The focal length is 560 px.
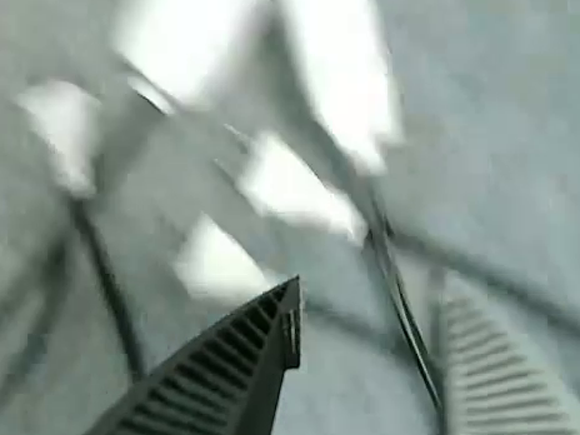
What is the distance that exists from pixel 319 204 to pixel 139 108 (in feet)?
0.26

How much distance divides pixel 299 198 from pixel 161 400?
0.12m

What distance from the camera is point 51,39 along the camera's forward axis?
0.738ft

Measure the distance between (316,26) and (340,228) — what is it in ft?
0.23

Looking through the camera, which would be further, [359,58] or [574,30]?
[359,58]

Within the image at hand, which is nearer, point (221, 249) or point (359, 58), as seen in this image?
point (359, 58)

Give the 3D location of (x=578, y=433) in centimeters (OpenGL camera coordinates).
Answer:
(4.1, -3.1, -7.9)

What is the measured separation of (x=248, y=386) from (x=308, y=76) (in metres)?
0.12

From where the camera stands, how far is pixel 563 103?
0.17 m

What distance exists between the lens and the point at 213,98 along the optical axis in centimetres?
20.7

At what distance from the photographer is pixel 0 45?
0.23 meters

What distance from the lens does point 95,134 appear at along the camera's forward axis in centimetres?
22.3

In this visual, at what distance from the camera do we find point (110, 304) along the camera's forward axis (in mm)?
226

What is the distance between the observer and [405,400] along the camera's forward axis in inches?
7.50

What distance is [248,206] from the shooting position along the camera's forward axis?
0.675 feet

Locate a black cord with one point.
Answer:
(401, 303)

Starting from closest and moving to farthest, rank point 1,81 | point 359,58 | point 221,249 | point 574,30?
point 574,30 < point 359,58 < point 221,249 < point 1,81

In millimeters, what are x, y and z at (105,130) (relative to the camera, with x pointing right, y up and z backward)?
(-70, 33, -222)
